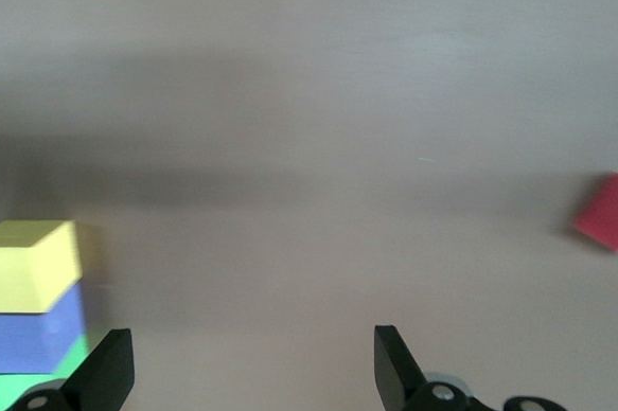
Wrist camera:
hmm, the green block at (6, 387)... left of my hand or right?
Left
hmm, the red block at (598, 220)... left of my hand or right?
Right
hmm, the yellow block at (20, 265)... left of my hand or right?
Left
hmm, the purple block at (18, 342)... left of my hand or right?
Left
Along the tool's up/down axis, how far is the green block at (6, 387) from the gripper's pointing line?
146mm down
